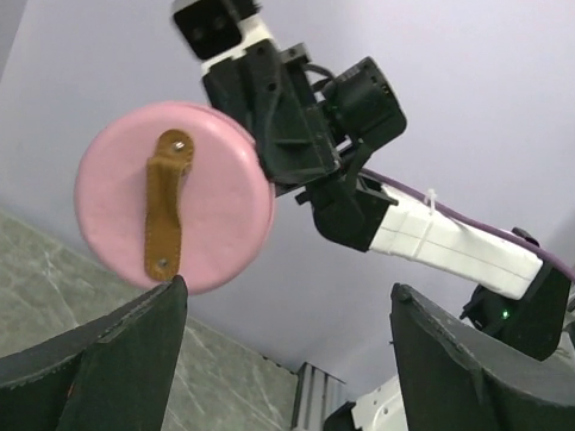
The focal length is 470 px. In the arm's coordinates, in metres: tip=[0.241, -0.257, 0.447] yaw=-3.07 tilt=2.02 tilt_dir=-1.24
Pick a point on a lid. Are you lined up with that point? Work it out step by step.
Lid: at (174, 213)
Where the gripper would land if it went straight down: below the image
Error right in the image ~ -0.053 m
Error up in the image ~ 0.096 m
Image right, in the arm's axes = (cos(yaw), sin(yaw)) = (cos(-3.07), sin(-3.07)) = (-0.997, -0.072)
Image up, in the arm's axes = (-sin(yaw), cos(yaw)) = (0.072, -0.997)
Move = error right * image right + error up * image up = -0.053 * (-0.997, -0.072) + 0.096 * (0.072, -0.997) = (0.060, -0.092) m
New position = tip + move = (0.241, -0.257) + (0.060, -0.092) = (0.301, -0.349) m
Distance to move = sqrt(0.060**2 + (-0.092)**2) = 0.110 m
Lined up (within 0.02 m)? 0.110 >= 0.02, so no
